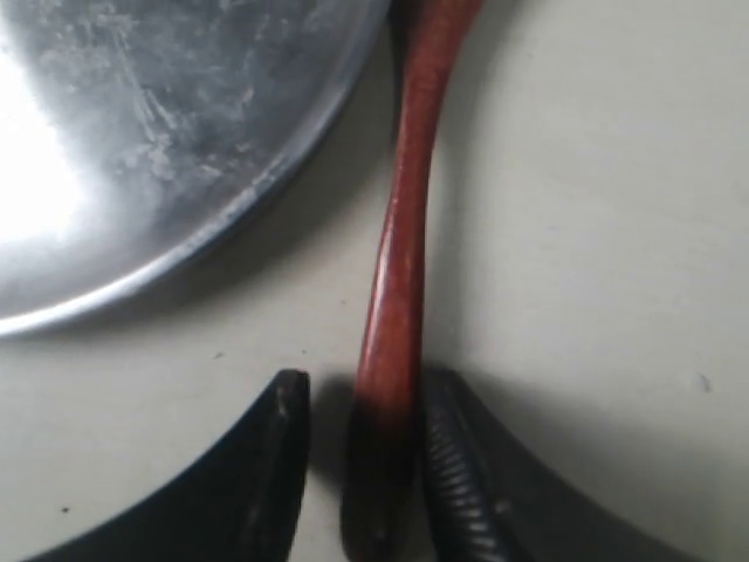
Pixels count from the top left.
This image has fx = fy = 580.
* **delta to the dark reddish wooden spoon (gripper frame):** Right by 0.002 m; down by 0.006 m; back by 0.006 m
